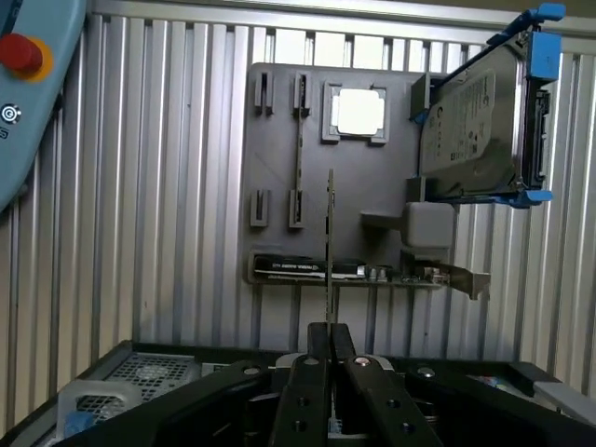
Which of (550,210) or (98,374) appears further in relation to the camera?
(550,210)

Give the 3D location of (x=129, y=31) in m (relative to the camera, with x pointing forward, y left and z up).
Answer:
(0.354, 0.163, 0.192)

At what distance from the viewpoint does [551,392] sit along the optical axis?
31.0 centimetres

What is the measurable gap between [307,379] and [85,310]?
1.123 ft

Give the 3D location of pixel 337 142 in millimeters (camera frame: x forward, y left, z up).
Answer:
(359, -40, 83)

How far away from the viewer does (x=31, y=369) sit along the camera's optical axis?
36.0 cm

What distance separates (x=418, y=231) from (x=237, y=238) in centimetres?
19.6

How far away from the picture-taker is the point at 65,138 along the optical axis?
355mm

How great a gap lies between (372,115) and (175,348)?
0.979ft

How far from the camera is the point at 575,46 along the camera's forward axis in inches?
15.04

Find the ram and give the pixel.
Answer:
[331, 242]

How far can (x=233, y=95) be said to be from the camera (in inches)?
14.30

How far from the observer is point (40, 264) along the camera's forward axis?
356 mm

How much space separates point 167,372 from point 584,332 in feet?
1.417

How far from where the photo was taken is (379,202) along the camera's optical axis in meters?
0.365

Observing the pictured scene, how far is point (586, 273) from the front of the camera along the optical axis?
15.35 inches

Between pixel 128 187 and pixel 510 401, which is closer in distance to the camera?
pixel 510 401

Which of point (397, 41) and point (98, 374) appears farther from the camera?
point (397, 41)
